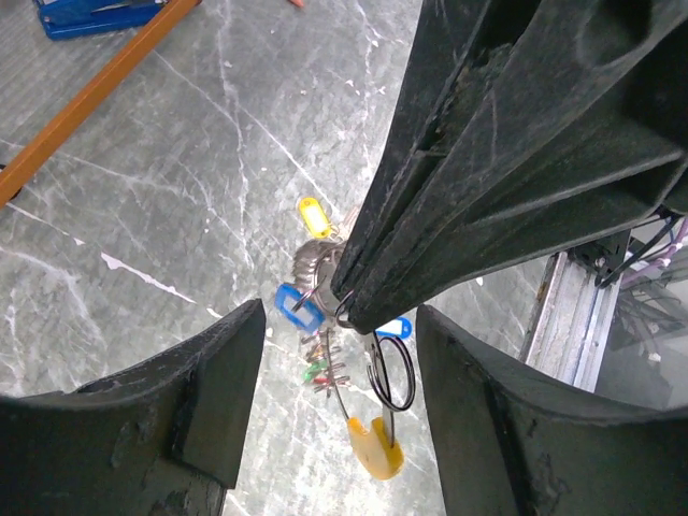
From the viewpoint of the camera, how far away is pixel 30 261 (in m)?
0.38

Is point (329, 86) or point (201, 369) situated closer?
point (201, 369)

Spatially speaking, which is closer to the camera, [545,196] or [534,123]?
[534,123]

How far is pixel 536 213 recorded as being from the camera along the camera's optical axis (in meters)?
0.10

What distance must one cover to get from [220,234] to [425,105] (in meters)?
0.38

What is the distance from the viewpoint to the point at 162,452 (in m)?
0.08

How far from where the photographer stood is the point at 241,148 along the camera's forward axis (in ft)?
1.52

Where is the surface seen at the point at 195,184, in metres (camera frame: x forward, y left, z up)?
(0.440, 0.155, 0.080)

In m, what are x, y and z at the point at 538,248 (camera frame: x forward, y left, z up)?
(0.104, -0.049, 0.003)

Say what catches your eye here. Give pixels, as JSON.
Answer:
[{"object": "dangling yellow-tagged key", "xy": [374, 446]}]

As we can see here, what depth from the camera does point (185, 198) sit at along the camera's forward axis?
434 millimetres

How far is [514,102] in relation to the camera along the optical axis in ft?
0.22

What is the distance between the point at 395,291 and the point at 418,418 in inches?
14.39

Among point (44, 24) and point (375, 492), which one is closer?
point (375, 492)

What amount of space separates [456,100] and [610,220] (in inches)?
2.15

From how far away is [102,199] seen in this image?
0.41 m

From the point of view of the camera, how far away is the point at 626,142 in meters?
0.09

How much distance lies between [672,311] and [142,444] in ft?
3.94
